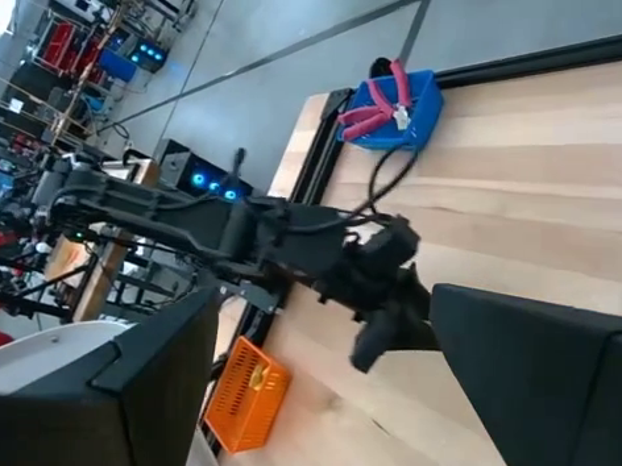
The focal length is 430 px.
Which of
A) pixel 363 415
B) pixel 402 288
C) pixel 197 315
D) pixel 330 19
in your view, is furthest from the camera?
pixel 330 19

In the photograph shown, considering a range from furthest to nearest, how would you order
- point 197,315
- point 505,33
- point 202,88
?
point 202,88 > point 505,33 > point 197,315

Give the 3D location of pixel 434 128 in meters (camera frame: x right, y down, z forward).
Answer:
(0.181, -0.155, 0.643)

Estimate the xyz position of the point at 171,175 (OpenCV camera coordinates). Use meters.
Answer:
(-0.853, -0.351, 2.584)

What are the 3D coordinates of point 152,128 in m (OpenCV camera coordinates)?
(-1.961, -1.291, 5.179)

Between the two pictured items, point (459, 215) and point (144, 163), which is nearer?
point (459, 215)

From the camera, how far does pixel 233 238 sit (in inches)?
16.45

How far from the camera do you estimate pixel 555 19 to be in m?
1.57

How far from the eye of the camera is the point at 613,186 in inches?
17.16

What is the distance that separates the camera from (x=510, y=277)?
0.48m

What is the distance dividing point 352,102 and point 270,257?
16.50 inches

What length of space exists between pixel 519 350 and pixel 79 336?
314 mm

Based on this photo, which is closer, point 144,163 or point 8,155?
point 144,163

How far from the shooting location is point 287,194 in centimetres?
86.6

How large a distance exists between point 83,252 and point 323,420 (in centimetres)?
170.4

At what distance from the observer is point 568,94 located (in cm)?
50.7

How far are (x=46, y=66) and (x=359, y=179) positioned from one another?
527.2 cm

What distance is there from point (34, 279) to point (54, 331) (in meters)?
2.70

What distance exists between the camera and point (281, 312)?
751mm

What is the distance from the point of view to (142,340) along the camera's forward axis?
0.07 meters

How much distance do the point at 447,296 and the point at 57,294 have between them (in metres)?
2.32

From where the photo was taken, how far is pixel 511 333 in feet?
0.25

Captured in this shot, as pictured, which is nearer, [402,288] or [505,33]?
[402,288]
